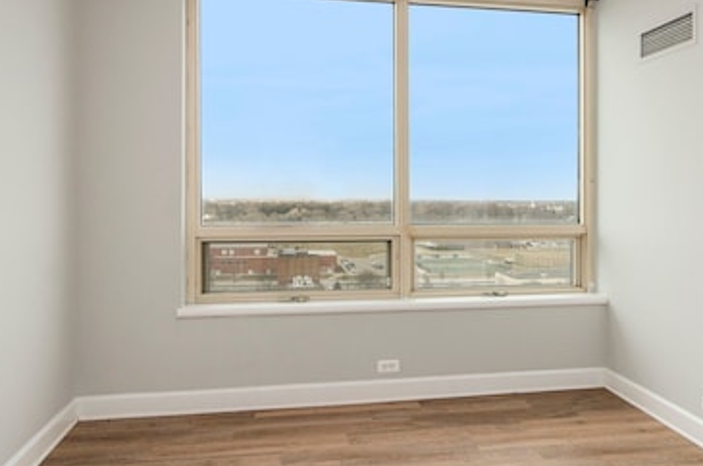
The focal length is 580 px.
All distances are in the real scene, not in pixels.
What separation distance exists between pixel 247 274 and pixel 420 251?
1187mm

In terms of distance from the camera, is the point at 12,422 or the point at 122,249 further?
the point at 122,249

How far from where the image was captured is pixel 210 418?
11.9 feet

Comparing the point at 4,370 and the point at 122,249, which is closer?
the point at 4,370

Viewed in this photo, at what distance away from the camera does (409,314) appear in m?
3.86

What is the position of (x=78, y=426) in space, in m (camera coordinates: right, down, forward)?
(-1.55, 1.10, 3.56)

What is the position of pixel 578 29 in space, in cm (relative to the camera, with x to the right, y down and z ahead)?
(168, -150, 401)

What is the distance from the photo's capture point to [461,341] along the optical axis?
390cm

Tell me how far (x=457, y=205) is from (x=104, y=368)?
96.6 inches

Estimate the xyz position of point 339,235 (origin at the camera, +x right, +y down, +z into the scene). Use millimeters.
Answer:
(-64, 11, 3935)

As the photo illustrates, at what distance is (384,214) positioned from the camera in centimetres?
401

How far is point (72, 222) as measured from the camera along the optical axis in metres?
3.50

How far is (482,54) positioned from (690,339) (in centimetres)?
226

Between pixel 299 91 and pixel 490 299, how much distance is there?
1.92 meters

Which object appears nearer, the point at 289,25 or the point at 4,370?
the point at 4,370

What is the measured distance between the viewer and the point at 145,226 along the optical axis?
3.61 metres

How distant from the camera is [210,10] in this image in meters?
3.77

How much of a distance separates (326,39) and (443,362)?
7.62 feet

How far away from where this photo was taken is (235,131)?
3.84 meters

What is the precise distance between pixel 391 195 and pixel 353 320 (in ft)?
2.92

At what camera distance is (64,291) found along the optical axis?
342cm
